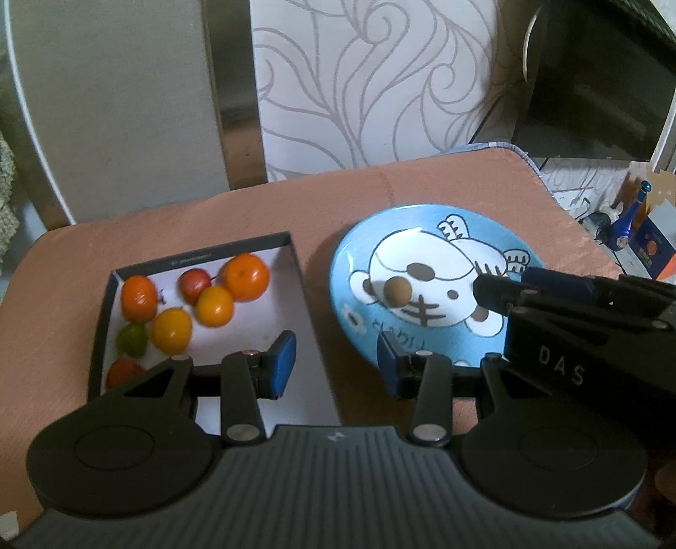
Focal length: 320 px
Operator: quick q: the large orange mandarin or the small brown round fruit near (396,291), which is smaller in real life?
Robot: small brown round fruit
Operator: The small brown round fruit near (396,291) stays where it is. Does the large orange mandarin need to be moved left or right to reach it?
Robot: right
